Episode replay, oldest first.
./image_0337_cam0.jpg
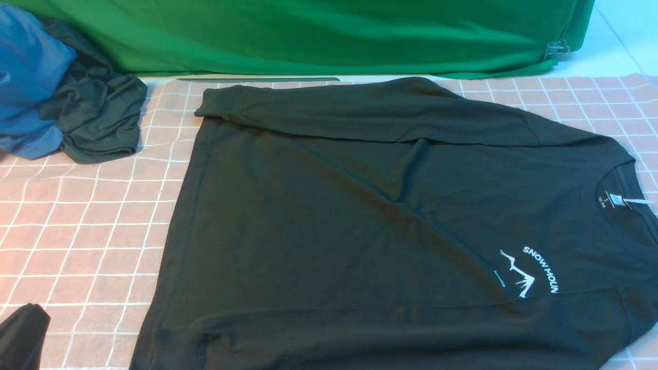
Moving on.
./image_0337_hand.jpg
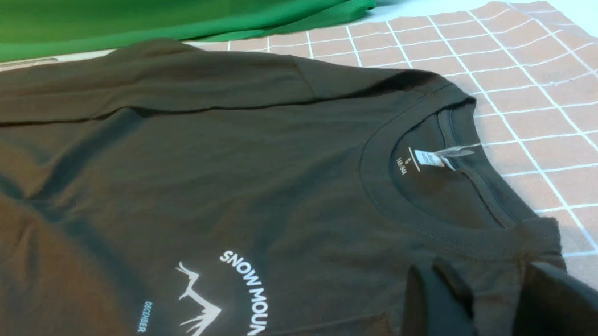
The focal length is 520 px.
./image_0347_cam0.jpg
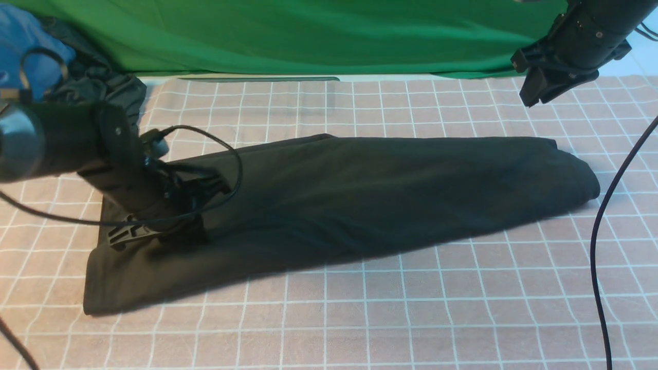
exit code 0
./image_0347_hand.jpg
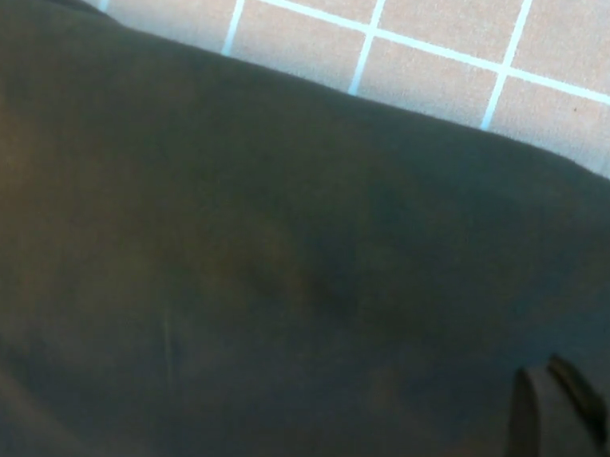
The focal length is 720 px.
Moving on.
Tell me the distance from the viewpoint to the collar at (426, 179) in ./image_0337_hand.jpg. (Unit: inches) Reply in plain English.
The collar at (426, 179) in ./image_0337_hand.jpg sits about 14.7in away.

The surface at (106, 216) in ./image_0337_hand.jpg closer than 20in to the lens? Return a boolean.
True

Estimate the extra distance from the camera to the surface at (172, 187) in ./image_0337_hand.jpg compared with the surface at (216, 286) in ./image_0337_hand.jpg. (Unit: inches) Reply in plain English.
Around 3.5in deeper.

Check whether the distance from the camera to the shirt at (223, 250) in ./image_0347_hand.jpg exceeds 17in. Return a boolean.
False

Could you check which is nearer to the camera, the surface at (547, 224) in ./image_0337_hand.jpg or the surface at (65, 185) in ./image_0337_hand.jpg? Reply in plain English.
Should be the surface at (547, 224) in ./image_0337_hand.jpg.

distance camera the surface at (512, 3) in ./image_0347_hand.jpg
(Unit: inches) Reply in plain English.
It's 9.1in away.

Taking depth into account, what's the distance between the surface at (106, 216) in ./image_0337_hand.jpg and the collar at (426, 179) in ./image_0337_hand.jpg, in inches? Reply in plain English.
About 9.4in apart.

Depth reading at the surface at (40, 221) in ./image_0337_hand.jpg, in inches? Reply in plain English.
The camera is 14.9in from the surface at (40, 221) in ./image_0337_hand.jpg.

